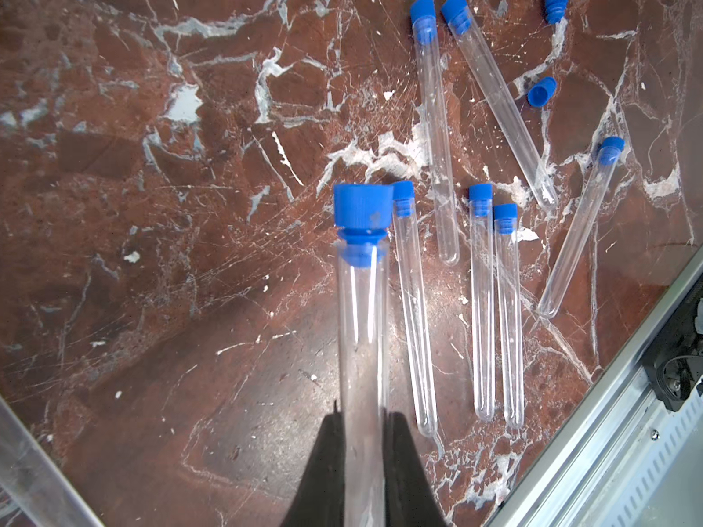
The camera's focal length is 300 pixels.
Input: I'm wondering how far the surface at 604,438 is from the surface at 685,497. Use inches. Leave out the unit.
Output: 6.1
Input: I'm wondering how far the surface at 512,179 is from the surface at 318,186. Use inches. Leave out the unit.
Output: 6.0
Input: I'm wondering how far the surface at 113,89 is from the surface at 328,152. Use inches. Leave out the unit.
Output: 4.2
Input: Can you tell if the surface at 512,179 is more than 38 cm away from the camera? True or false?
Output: False.
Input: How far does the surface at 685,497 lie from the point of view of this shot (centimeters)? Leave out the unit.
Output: 30.0
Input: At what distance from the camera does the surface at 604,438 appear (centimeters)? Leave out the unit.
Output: 26.2
